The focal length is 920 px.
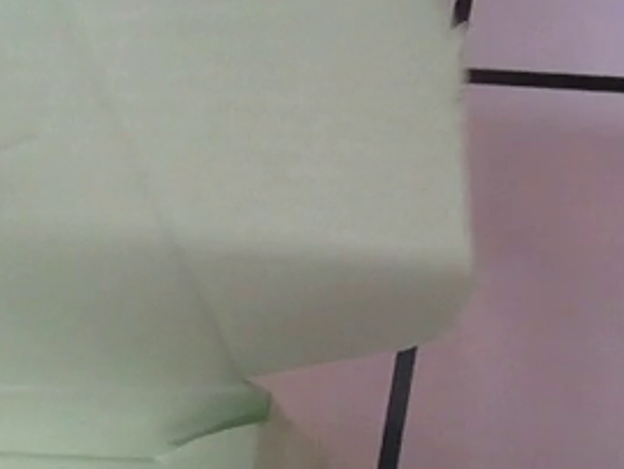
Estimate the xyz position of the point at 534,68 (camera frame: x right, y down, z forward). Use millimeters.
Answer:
(49, -36, 205)

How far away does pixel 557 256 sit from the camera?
18.8 cm

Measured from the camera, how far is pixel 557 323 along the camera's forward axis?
182 millimetres

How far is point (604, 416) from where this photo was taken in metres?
0.17

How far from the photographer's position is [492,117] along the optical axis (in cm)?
20.3

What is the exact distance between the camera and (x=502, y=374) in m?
0.18

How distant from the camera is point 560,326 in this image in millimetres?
182

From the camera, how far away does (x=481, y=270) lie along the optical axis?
0.19 m

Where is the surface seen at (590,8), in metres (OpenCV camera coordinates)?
(0.062, -0.050, 0.209)

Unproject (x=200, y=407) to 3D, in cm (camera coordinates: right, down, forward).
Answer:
(-1.9, 3.0, 15.8)

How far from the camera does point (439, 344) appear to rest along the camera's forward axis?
0.607 feet

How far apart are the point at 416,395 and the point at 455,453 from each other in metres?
0.01

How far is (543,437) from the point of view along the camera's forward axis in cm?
17.4
